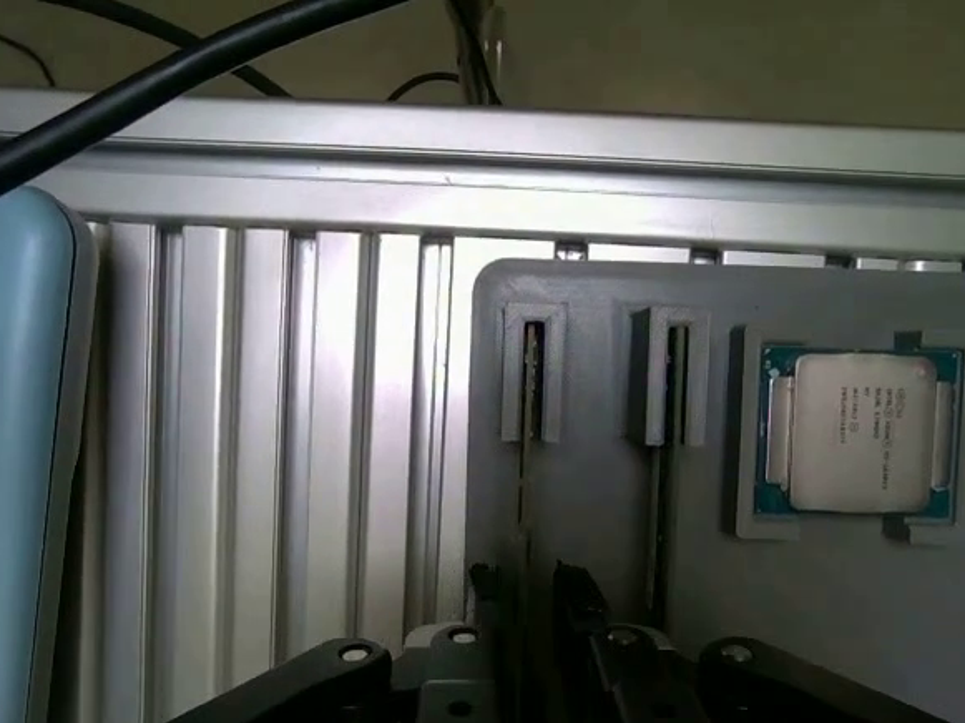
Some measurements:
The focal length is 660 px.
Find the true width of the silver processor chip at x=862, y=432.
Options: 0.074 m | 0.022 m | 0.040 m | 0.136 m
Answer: 0.040 m
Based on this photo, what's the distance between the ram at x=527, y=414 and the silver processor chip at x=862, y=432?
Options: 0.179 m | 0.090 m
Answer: 0.090 m
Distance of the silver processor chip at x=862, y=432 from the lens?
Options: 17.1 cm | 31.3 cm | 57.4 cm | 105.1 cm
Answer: 17.1 cm
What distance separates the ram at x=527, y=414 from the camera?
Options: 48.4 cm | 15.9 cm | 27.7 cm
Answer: 15.9 cm
